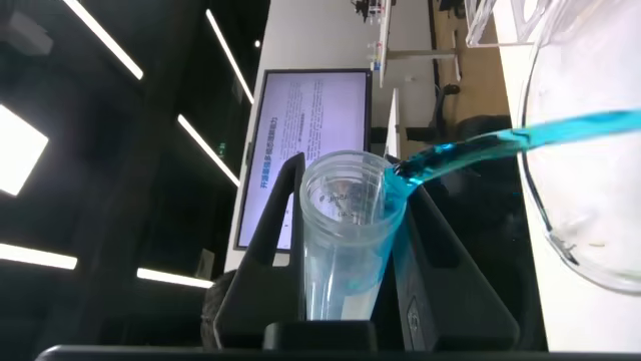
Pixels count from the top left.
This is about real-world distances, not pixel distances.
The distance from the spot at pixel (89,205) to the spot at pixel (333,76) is 10 ft.
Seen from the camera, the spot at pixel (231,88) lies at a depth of 19 ft.
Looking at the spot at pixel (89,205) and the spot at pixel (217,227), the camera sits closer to the spot at pixel (89,205).
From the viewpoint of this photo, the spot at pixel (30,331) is 10 ft away.
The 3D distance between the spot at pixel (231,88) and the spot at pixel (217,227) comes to 8 ft.
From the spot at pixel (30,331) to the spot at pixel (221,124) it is 12 ft.
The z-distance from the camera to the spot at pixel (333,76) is 11 ft.
